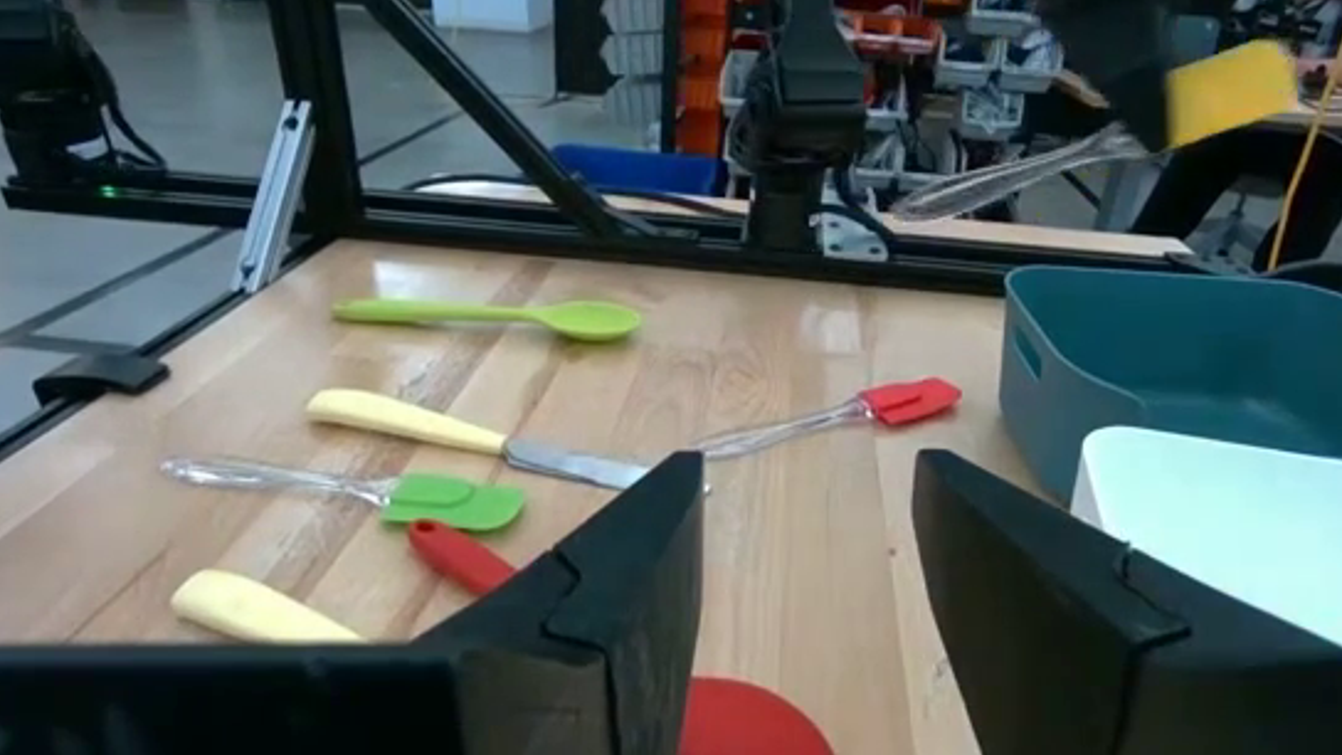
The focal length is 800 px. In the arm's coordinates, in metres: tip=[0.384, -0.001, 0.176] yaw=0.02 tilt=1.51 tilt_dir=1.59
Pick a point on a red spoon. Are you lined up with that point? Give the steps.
Red spoon: pixel (756, 743)
Where the gripper would land, going straight down: below the picture
Error right in the picture ≈ 0.007 m
Error up in the picture ≈ 0.097 m
Picture right, in the arm's axes = (cos(yaw), sin(yaw)) = (cos(0.02), sin(0.02)) = (1.000, 0.020)
Picture up, in the arm's axes = (-sin(yaw), cos(yaw)) = (-0.020, 1.000)
Move = error right × picture right + error up × picture up = 0.007 × (1.000, 0.020) + 0.097 × (-0.020, 1.000) = (0.005, 0.097) m
Target = tip + move = (0.384, -0.001) + (0.005, 0.097) = (0.389, 0.096) m
Length of the move = √(0.005² + 0.097²) = 0.097 m
Lined up (within 0.02 m)? 0.097 ≥ 0.02, so no
